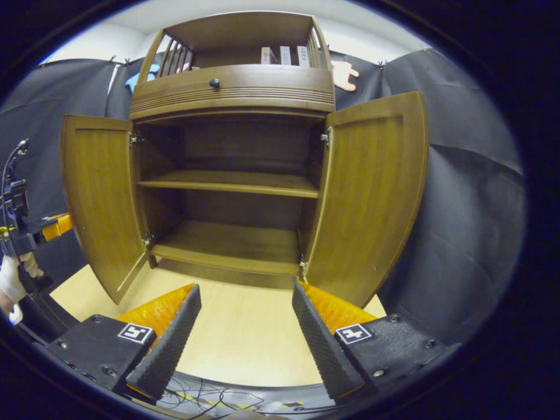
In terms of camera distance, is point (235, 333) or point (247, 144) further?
point (247, 144)

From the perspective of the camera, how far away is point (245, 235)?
0.753m

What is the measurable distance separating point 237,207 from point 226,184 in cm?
36.0

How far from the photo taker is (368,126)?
24.6 centimetres

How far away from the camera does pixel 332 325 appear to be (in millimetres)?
84

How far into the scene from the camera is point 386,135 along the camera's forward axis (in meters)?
0.208

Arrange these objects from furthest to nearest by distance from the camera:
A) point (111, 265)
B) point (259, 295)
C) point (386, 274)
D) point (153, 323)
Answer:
point (259, 295) > point (111, 265) > point (386, 274) > point (153, 323)

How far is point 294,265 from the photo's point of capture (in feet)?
1.944

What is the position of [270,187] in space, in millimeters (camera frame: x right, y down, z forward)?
(-22, -62, 464)

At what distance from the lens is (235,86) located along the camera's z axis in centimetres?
35.8

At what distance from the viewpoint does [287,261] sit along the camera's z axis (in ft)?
2.016

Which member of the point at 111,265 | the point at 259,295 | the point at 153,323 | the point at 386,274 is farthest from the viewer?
the point at 259,295

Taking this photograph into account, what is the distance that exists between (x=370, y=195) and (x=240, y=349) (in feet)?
1.471

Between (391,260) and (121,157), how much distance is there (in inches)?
24.45

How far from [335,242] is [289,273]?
0.245 meters

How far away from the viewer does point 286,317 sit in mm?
457

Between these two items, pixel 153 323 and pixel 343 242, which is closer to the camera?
pixel 153 323

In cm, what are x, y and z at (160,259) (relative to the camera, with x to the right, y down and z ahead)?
(-45.1, 20.9, 60.5)

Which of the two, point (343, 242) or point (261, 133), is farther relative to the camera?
point (261, 133)

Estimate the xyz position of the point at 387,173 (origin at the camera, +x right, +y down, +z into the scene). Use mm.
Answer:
(143, -56, 221)

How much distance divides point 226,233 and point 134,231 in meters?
0.370

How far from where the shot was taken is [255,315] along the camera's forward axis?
44.8 cm

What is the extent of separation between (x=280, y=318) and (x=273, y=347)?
11.1 cm
